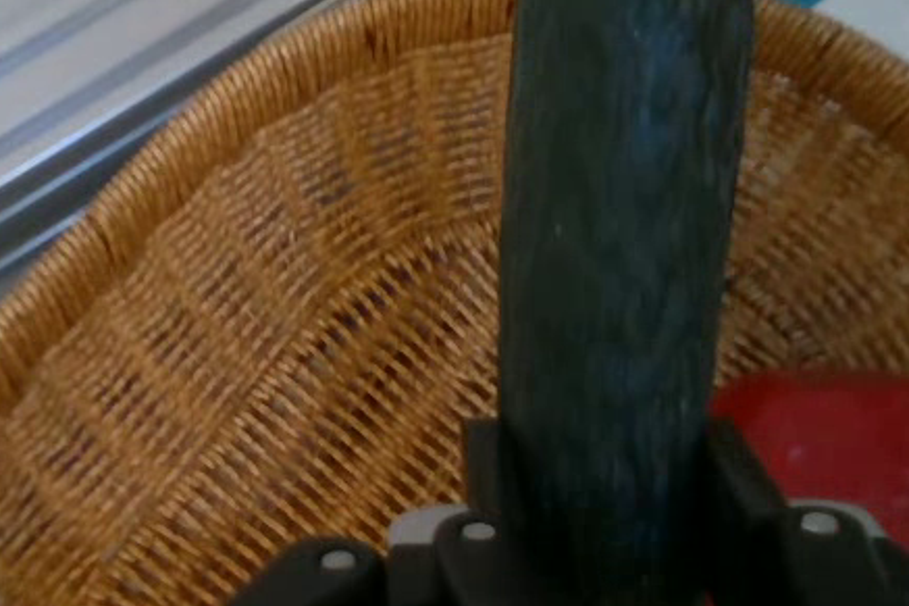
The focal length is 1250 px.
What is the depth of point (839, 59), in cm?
35.1
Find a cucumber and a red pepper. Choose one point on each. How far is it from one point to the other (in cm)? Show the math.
Cucumber: at (631, 190), depth ~ 14.9 cm
Red pepper: at (845, 440), depth ~ 30.7 cm
Difference in the image plane ~ 9.8 cm
Depth difference = 30.7 - 14.9 = 15.8 cm
Straight-line distance = sqrt(difference in the image plane**2 + depth difference**2) = sqrt(9.8**2 + 15.8**2) = 18.6 cm
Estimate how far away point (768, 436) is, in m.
0.310
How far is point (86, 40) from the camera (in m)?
0.514
